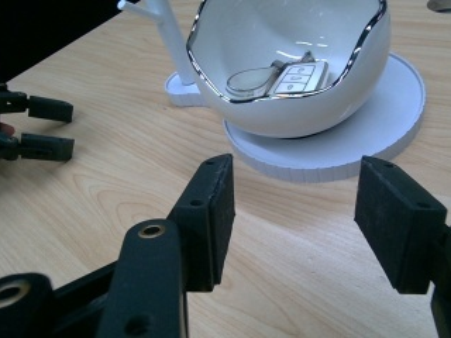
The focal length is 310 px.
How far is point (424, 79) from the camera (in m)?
0.27
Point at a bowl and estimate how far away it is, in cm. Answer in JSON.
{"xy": [258, 40], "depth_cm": 25.2}
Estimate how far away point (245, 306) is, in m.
0.17
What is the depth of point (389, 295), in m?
0.16
